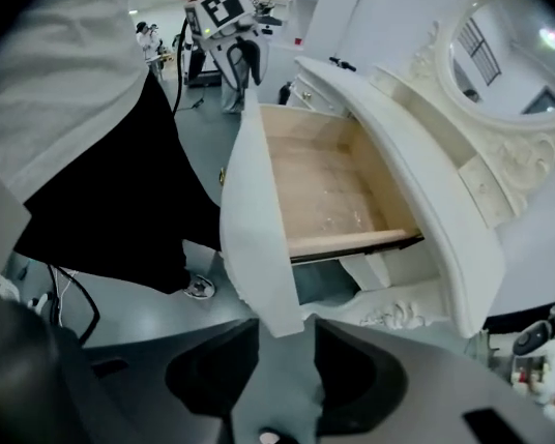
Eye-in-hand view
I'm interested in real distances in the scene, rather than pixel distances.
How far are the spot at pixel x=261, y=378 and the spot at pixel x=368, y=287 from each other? Around 28.4 in.
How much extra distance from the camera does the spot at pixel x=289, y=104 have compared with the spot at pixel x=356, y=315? Around 15.0 in.
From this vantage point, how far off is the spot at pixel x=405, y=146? Around 8.0 in.
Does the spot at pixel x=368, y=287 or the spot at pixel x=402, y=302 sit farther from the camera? The spot at pixel x=368, y=287.
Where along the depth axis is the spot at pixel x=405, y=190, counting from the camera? Around 6.8 in.
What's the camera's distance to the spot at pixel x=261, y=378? Around 21.1 in.
